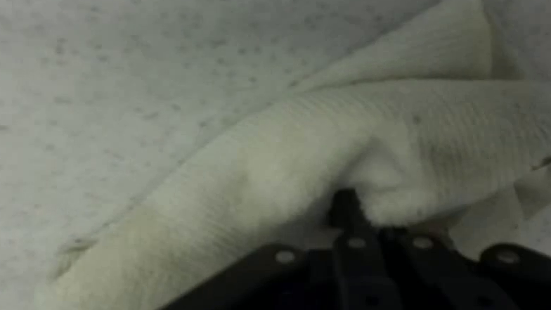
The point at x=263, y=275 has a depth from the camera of 11.3 centimeters.
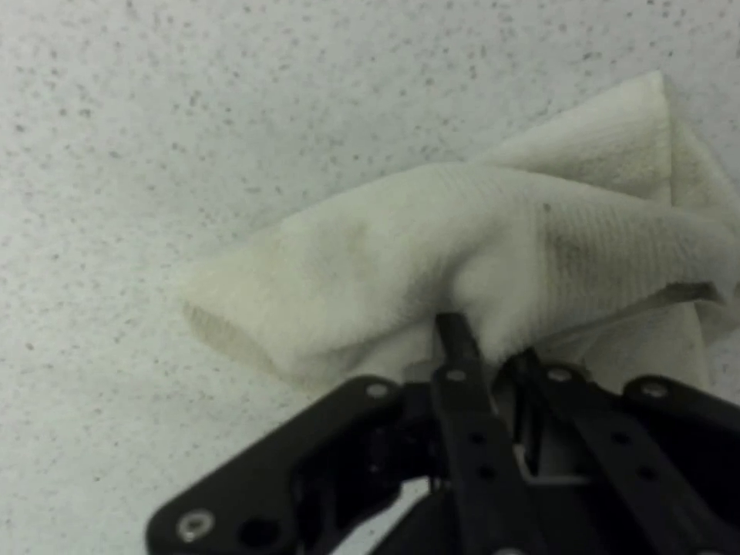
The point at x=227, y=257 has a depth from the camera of 17.8 centimeters.
